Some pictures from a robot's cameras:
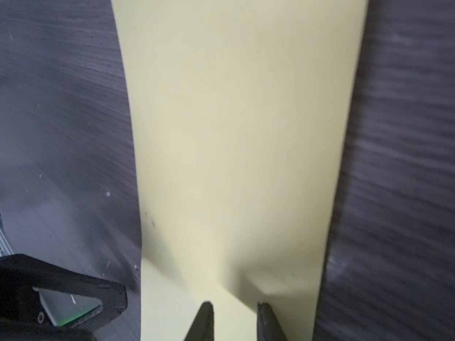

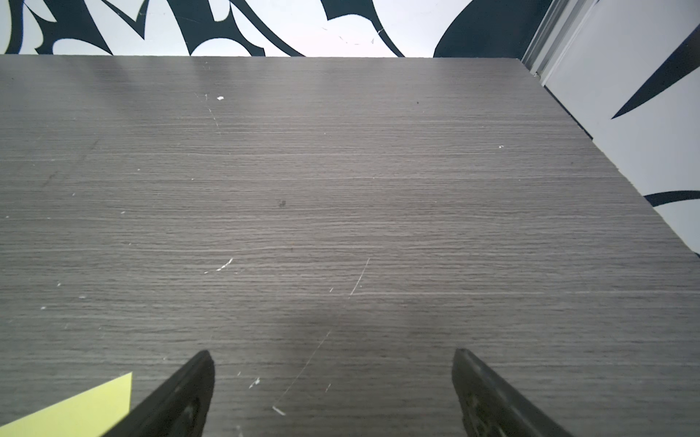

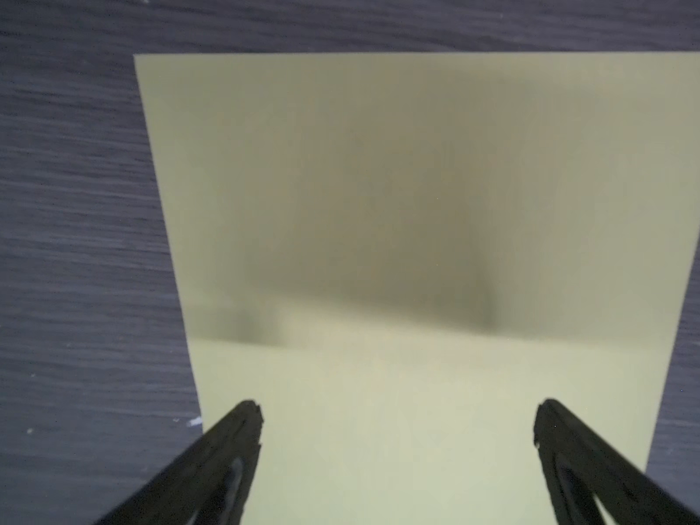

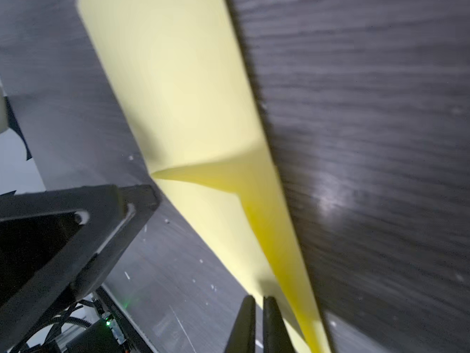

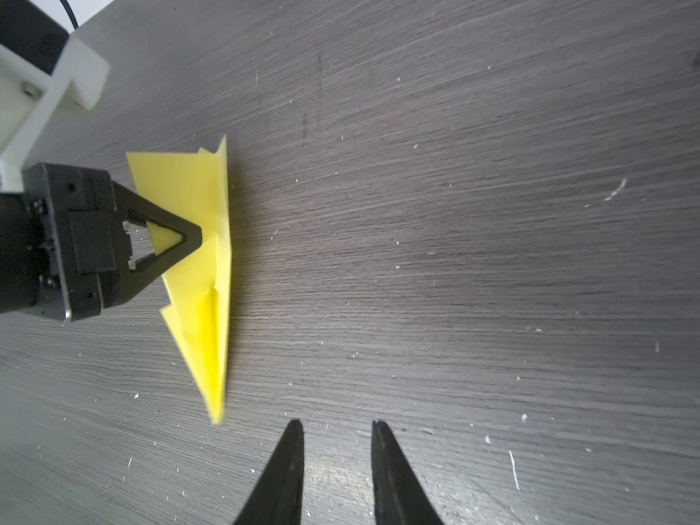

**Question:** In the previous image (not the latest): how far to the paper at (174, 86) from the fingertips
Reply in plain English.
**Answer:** The paper at (174, 86) is 8.7 centimeters away.

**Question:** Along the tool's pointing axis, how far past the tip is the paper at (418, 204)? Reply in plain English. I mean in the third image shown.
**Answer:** The paper at (418, 204): 4.0 centimeters.

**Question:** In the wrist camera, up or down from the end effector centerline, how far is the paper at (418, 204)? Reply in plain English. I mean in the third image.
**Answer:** It's 5.5 centimeters up.

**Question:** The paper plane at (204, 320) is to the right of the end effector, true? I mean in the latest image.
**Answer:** No

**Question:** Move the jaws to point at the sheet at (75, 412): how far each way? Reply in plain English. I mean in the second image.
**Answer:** Needs 12.9 centimeters to the left and 4.8 centimeters down to point at the sheet at (75, 412).

